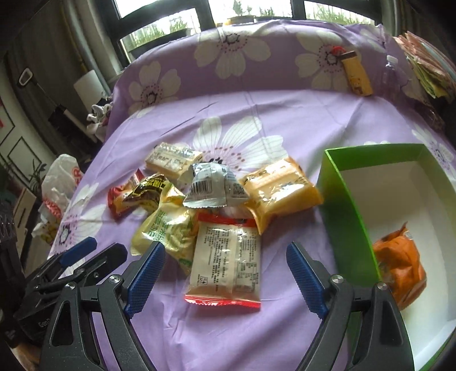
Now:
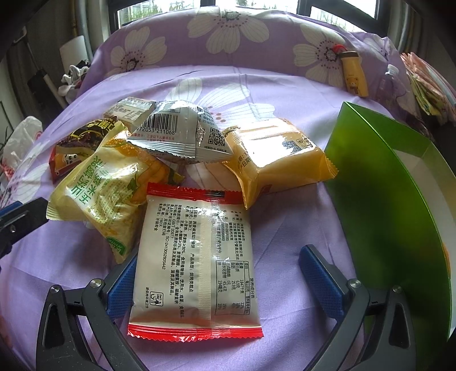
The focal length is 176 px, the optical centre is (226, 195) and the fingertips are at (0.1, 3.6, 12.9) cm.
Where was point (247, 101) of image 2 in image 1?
[260, 135]
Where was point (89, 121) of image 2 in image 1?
[138, 173]
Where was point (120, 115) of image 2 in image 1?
[161, 164]
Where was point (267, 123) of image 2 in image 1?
[274, 167]
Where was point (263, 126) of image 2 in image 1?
[270, 172]
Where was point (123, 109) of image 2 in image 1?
[162, 157]
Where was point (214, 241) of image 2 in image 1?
[238, 250]
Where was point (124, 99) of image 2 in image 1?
[159, 145]
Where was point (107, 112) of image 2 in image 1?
[148, 160]
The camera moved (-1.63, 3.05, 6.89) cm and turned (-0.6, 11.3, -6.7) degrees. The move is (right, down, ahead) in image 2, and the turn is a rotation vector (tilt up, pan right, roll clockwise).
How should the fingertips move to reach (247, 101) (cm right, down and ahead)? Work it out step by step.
In image 1: (260, 135)
Lens distortion: too large to triangulate
Estimated depth ~ 22.0 cm
Right of the camera ~ 2.9 cm
Down from the camera ~ -13.2 cm
From the fingertips = (right, down, depth) - fingertips = (2.9, -13.2, 22.0) - (0.1, 3.6, 12.9) = (2.8, -16.8, 9.1) cm
Between the fingers? no
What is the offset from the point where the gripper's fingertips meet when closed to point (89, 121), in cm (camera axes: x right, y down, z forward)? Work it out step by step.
In image 1: (138, 173)
Lens distortion: too large to triangulate
Estimated depth ~ 18.9 cm
Right of the camera ~ -20.8 cm
Down from the camera ~ -11.2 cm
From the fingertips = (right, down, depth) - fingertips = (-20.8, -11.2, 18.9) - (0.1, 3.6, 12.9) = (-20.9, -14.8, 6.0) cm
Between the fingers? no
